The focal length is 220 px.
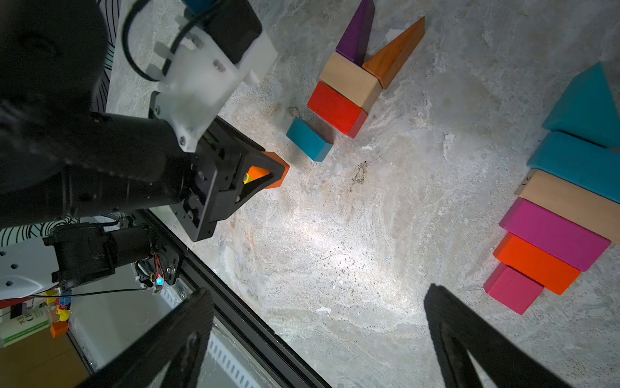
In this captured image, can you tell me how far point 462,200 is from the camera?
0.699 ft

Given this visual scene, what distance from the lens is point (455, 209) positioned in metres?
0.216

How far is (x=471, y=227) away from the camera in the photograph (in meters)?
0.211

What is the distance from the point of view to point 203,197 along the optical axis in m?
0.169

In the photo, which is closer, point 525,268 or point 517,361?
point 517,361

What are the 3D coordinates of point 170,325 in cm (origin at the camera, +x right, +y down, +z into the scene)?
(-4.8, 4.1, 7.2)

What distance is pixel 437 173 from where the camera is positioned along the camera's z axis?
0.221 m

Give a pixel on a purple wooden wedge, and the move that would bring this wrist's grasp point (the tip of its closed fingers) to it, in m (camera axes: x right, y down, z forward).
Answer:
[356, 34], offset (0.042, -0.203, 0.131)

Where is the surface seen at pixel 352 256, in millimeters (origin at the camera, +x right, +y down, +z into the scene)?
(45, 72, 261)

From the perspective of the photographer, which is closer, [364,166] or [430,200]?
[430,200]

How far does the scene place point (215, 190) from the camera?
0.170 m

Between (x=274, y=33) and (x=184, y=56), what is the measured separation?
0.193m

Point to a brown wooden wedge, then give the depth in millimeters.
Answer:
(396,53), 212 millimeters

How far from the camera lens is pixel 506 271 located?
193 millimetres

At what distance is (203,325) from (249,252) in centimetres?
24.2

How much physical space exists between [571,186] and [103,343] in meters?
0.904

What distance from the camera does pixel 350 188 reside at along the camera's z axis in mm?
258

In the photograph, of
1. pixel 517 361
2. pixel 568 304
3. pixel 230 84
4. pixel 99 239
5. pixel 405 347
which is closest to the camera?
pixel 517 361

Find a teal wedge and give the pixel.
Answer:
[587, 104]
